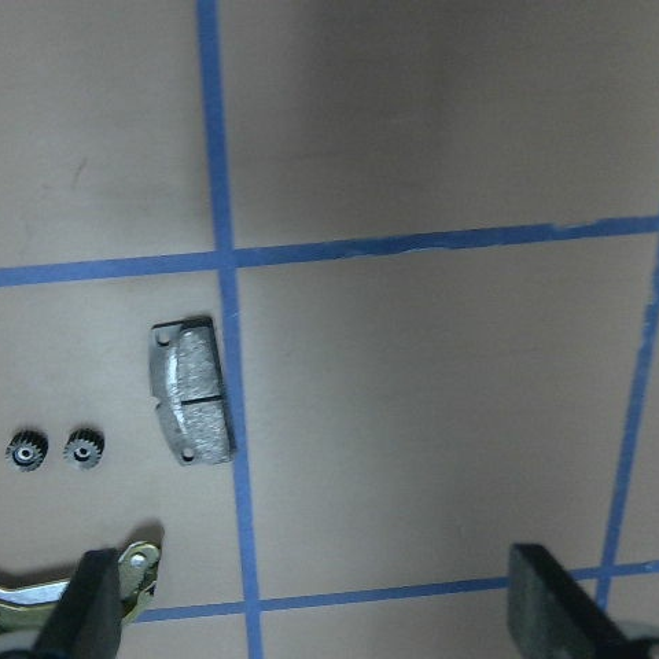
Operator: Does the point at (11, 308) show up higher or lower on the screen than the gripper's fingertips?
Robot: higher
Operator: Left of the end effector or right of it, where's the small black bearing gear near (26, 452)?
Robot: left
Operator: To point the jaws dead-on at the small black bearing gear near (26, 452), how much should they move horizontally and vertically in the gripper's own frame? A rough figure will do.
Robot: 15 centimetres to the left and 4 centimetres down
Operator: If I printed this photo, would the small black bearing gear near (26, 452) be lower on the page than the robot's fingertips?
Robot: no
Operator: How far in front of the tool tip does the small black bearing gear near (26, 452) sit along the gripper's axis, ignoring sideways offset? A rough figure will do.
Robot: 21 centimetres
